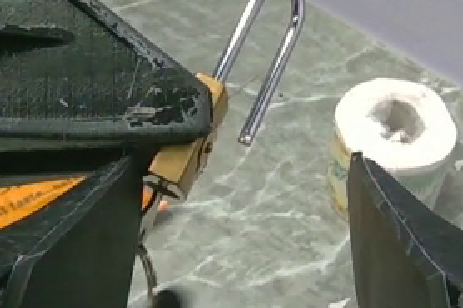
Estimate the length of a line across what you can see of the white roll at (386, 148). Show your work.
Physical size ≈ 9.7 cm
Edge pixels: (332, 148), (455, 148)
Size in the image = 455 - 332 = 123 px
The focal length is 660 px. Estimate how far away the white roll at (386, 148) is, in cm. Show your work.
Depth = focal length * physical size / size in the image = 660 * 9.7 / 123 = 52.0 cm
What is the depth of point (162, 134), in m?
0.139
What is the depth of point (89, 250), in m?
0.106
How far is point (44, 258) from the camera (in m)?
0.087
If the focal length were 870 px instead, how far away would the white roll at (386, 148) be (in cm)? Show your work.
Depth = focal length * physical size / size in the image = 870 * 9.7 / 123 = 68.6 cm
